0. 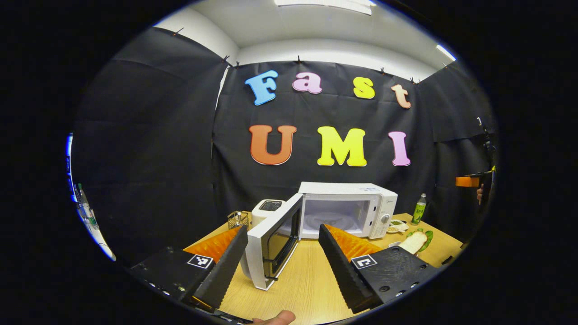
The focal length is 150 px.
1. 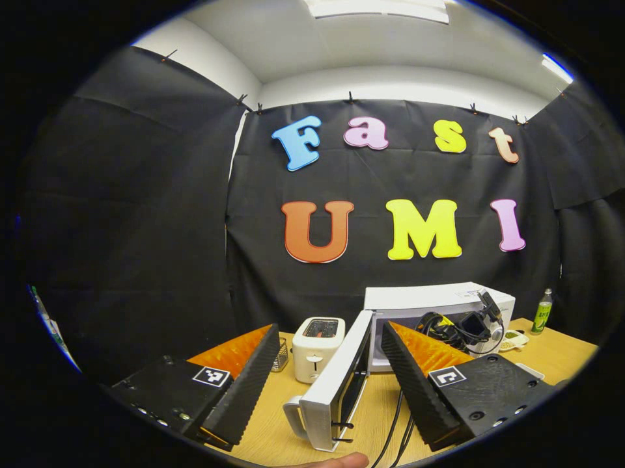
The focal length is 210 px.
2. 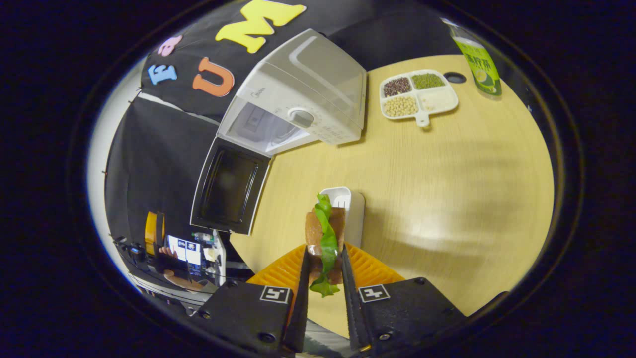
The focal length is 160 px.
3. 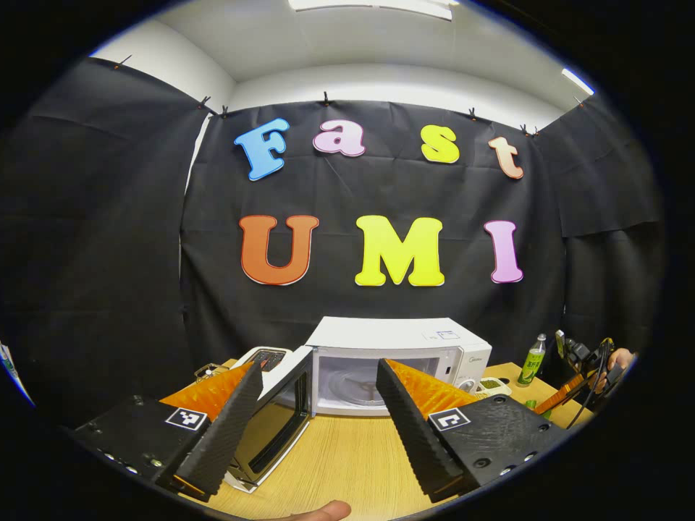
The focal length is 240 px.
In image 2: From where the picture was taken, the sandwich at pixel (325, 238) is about 12 centimetres away.
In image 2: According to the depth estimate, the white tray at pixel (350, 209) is 21 centimetres from the camera.
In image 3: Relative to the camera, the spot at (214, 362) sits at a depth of 78 centimetres.
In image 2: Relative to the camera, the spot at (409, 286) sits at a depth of 6 centimetres.
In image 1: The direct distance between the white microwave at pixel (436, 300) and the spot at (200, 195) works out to 93 centimetres.
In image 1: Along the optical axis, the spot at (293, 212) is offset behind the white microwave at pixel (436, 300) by 46 centimetres.
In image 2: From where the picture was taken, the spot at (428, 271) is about 13 centimetres away.
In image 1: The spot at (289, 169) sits 92 centimetres from the camera.
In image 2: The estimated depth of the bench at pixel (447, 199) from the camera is 15 centimetres.
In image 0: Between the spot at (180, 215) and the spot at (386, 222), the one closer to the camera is the spot at (386, 222).
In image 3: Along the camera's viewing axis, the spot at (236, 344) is 78 centimetres out.
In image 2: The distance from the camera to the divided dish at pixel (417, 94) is 21 centimetres.
